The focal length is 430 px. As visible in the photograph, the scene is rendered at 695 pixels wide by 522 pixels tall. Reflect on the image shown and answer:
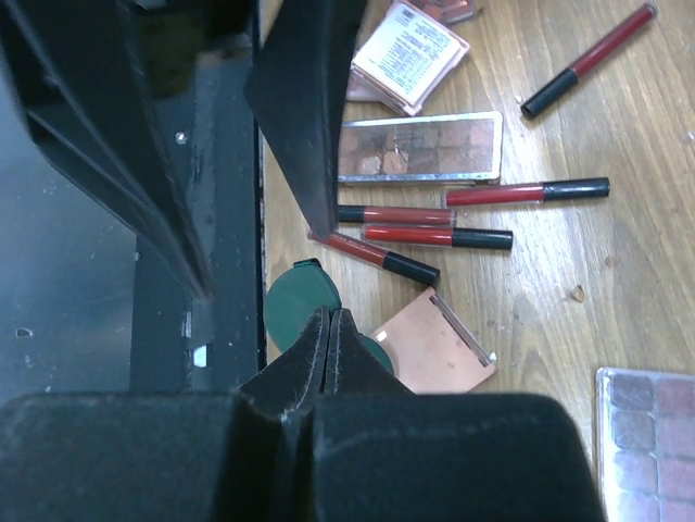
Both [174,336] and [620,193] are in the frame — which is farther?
[174,336]

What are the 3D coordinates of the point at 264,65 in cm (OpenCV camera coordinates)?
(-3.3, -7.7, 16.5)

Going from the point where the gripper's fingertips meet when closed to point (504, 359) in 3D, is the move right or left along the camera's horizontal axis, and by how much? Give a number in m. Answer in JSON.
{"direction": "right", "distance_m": 0.103}

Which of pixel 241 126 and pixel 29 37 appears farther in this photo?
pixel 241 126

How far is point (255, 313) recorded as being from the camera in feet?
1.106

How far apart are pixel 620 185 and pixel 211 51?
9.96 inches

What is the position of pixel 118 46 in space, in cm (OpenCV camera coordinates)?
(-5.2, -4.9, 9.5)

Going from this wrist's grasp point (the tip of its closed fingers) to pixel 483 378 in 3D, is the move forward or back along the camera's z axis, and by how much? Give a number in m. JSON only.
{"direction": "forward", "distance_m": 0.111}

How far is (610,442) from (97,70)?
0.942ft

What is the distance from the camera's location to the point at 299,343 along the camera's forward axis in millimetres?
111

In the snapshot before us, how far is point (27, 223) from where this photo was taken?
0.445 meters

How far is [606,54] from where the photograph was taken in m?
0.286

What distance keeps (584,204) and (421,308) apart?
0.125m

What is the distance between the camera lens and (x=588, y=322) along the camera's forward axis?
258 mm

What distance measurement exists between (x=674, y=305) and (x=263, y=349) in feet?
0.898

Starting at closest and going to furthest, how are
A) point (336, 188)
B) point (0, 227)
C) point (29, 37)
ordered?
point (29, 37), point (336, 188), point (0, 227)

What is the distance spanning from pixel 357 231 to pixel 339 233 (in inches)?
0.57

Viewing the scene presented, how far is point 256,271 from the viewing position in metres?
0.347

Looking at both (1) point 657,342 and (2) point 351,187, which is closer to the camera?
(1) point 657,342

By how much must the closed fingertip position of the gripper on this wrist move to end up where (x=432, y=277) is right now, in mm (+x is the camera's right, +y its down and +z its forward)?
(61, -10, 134)

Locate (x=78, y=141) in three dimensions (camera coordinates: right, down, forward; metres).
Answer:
(-0.082, -0.037, 0.127)

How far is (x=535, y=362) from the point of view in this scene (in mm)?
263

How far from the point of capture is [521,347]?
26.7cm

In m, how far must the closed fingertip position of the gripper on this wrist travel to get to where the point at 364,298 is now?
0.161

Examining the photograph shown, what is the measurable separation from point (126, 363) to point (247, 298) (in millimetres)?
125

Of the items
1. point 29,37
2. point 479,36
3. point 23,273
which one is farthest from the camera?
point 23,273

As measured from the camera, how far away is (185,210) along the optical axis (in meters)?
0.132
